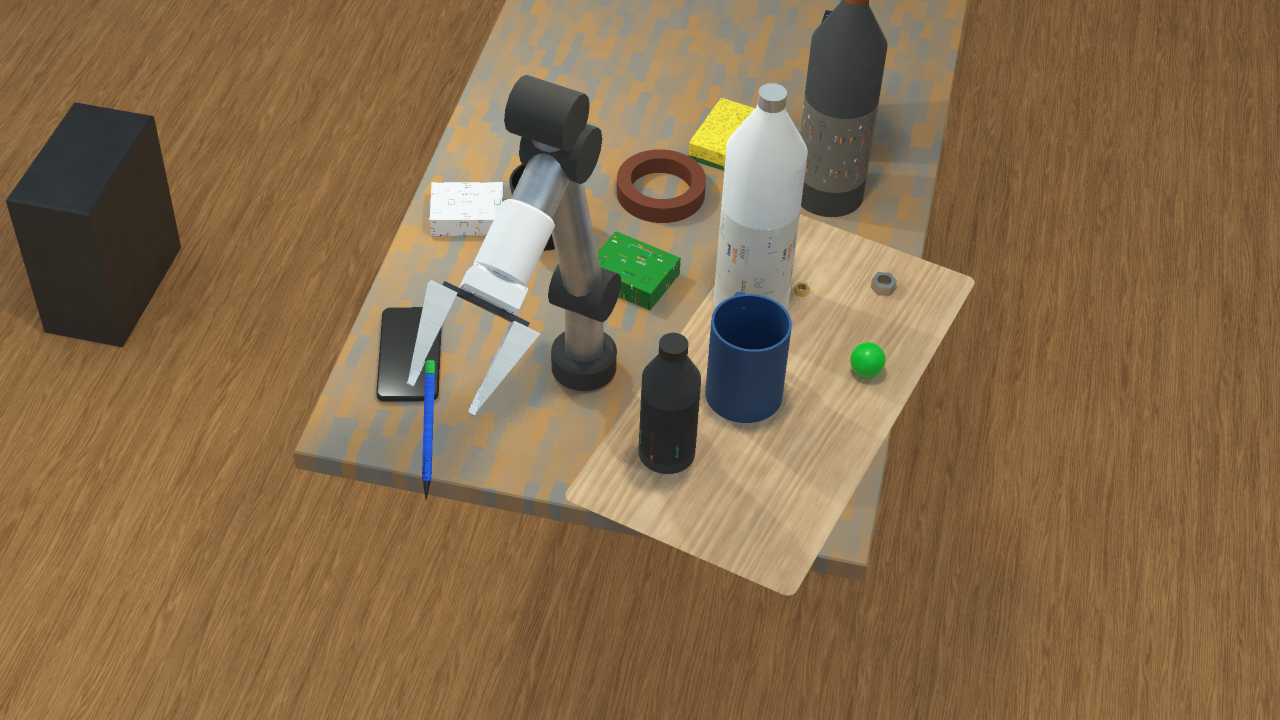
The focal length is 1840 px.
Query: Distance of the box @ (x=464, y=207) relative to the ball @ (x=867, y=359), in feet?
Result: 1.7
Query: Distance of the bottle @ (x=669, y=408) relative to the point at (x=1149, y=359), in feet?
Result: 5.2
Query: Distance of the point at (x=318, y=44) relative to the point at (x=107, y=551), in feet?
Result: 4.3
Query: Distance of the point at (x=642, y=305) relative to the point at (x=373, y=662), in feet?
Result: 2.9
Query: Distance of the point at (x=722, y=116) relative to the point at (x=545, y=41), in feet?
Result: 1.0
Query: what is distance of the point at (x=545, y=41) to the camera
Give it in feet.
Result: 8.2
